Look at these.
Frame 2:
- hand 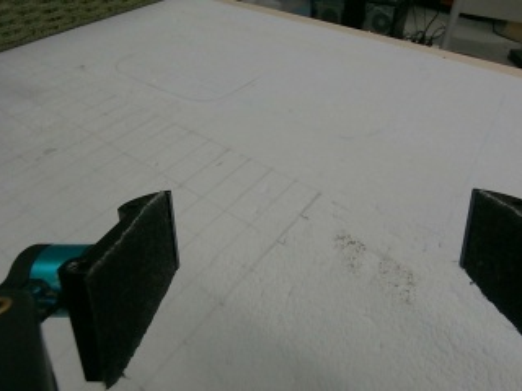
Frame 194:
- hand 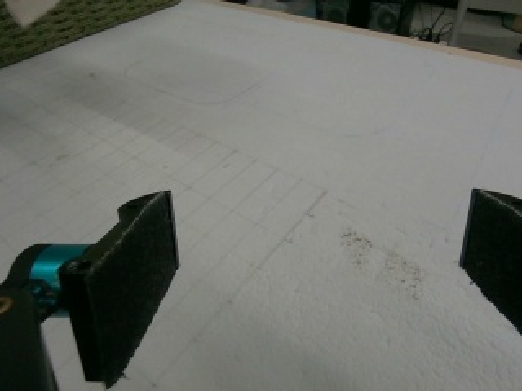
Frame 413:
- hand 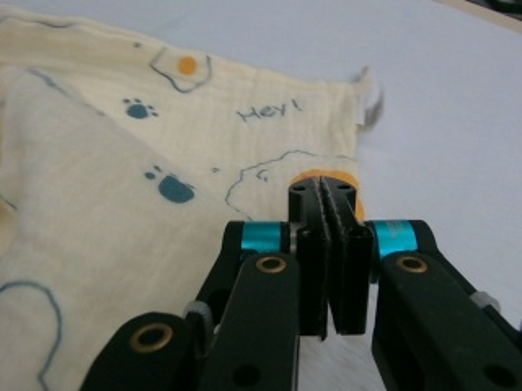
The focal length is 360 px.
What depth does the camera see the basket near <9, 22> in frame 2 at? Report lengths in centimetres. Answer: 39.4
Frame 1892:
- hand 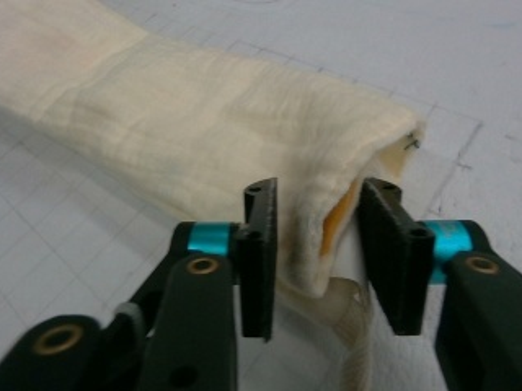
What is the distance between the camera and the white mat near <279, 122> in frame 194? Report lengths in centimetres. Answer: 28.9
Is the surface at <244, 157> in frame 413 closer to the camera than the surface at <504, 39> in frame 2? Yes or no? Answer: yes
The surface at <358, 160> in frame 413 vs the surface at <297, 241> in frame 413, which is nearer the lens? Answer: surface at <297, 241> in frame 413
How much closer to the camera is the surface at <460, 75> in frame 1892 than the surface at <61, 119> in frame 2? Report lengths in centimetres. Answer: 14.5
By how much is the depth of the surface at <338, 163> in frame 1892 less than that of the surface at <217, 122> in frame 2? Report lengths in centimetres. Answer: 18.9
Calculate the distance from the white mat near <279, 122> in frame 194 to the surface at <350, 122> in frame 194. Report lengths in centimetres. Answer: 5.7
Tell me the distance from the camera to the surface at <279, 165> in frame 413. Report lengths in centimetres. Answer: 16.3
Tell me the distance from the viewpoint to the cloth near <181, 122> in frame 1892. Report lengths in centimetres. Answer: 14.3
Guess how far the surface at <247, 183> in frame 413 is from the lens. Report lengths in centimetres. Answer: 15.8
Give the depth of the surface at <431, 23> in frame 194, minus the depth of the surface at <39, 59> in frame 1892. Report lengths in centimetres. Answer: 177.2
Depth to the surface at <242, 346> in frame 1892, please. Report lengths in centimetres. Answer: 11.4
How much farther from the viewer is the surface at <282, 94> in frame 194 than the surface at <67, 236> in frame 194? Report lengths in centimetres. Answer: 10.8
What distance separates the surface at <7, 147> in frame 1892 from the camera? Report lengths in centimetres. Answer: 19.9
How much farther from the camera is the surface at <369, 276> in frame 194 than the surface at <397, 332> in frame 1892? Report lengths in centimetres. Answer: 10.7
